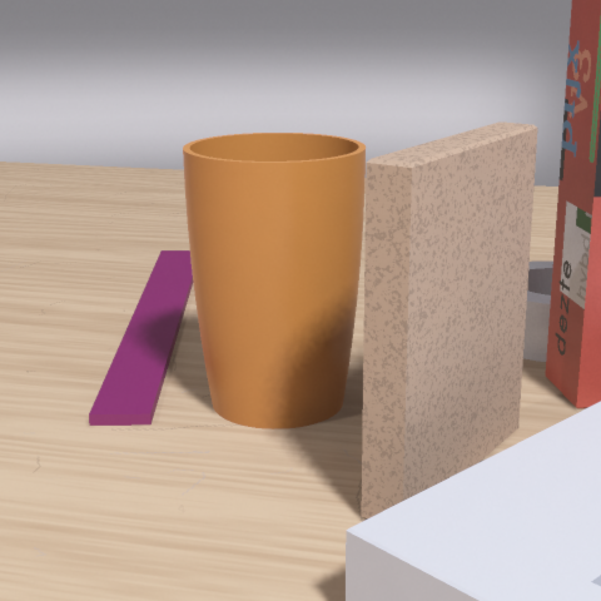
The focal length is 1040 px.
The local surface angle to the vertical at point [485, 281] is 0°.
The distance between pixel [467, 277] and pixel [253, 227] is 6 cm.
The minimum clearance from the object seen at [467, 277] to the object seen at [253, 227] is 3 cm.
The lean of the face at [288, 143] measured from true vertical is 1°.
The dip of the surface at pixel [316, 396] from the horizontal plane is 82°.
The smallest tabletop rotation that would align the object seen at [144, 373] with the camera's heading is 1°.
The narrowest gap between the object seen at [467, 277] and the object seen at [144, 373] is 7 cm.
